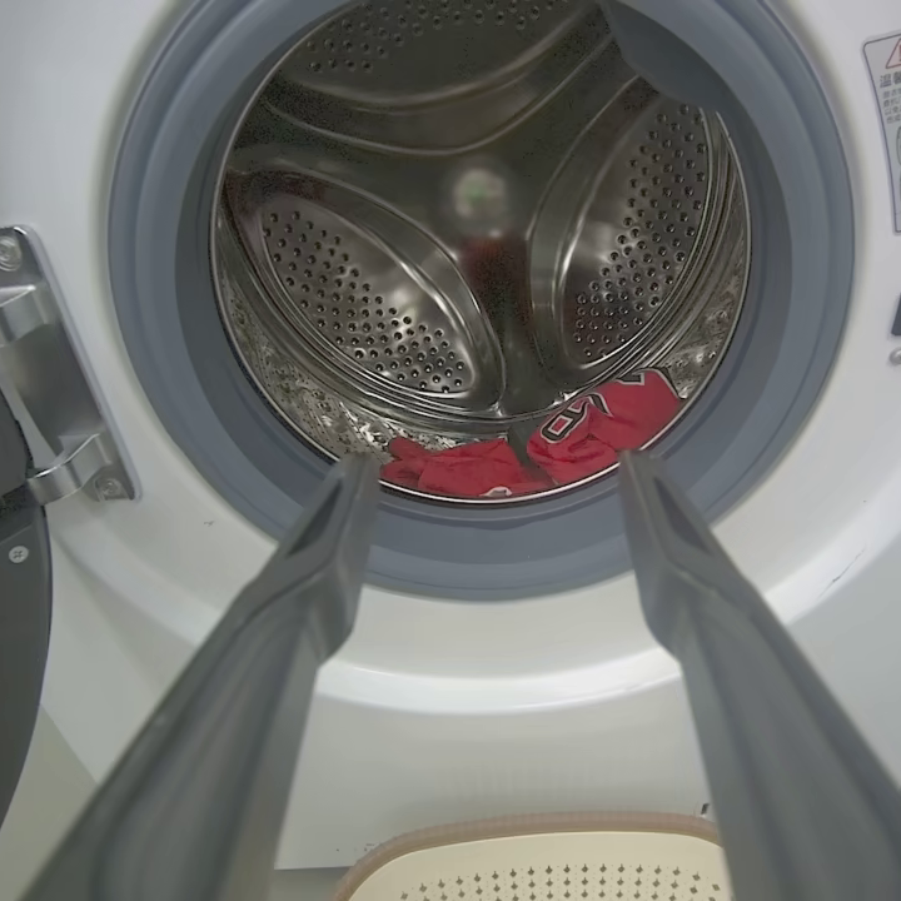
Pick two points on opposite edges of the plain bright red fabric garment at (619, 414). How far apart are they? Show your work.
True size ≈ 12.5 cm
Edges: (538, 466), (670, 382)
Apparent size = √((670 - 538)² + (466 - 382)²) = 156 px
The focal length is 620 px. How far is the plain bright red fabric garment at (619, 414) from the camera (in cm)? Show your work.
Distance from the camera = focal length · true size / apparent size = 620 · 12.5 / 156 = 49.7 cm
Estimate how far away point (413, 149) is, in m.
0.59
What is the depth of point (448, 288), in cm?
66.6
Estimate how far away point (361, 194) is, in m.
0.62
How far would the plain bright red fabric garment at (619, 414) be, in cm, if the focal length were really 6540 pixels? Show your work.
Distance from the camera = focal length · true size / apparent size = 6540 · 12.5 / 156 = 524.0 cm
